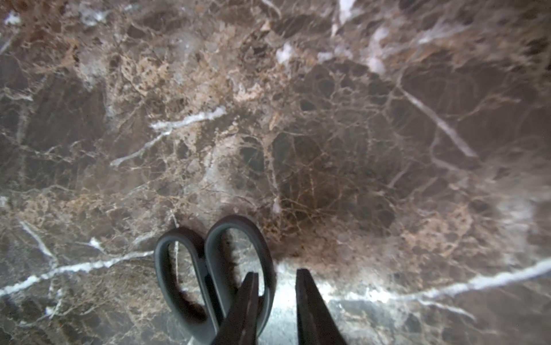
- lateral gap from the gripper to the scissors: 0.032 m left
- EE-frame vertical error the scissors: 0.020 m down
- the scissors axial distance ahead of gripper: 0.008 m
